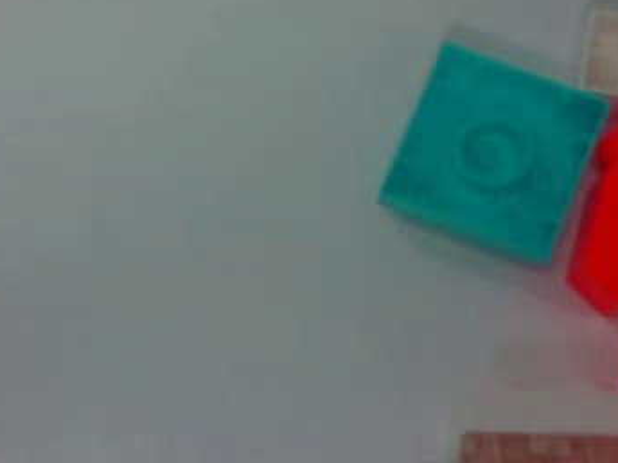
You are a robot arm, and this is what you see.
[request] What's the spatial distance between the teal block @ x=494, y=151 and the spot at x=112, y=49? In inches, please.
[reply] The real-world distance between the teal block @ x=494, y=151 and the spot at x=112, y=49 is approximately 3.0 inches.
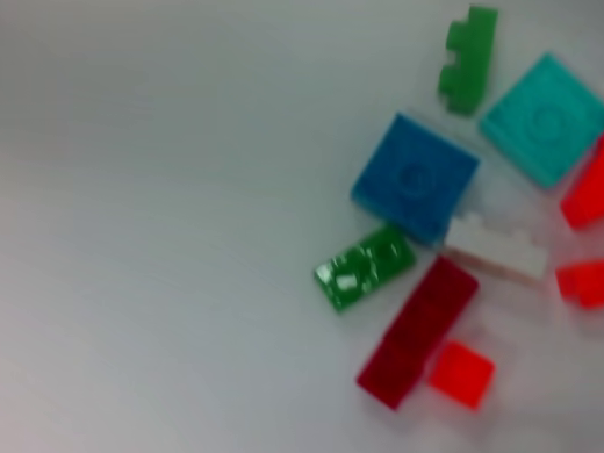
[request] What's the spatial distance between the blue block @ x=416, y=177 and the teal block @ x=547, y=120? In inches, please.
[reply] The real-world distance between the blue block @ x=416, y=177 and the teal block @ x=547, y=120 is approximately 1.9 inches.
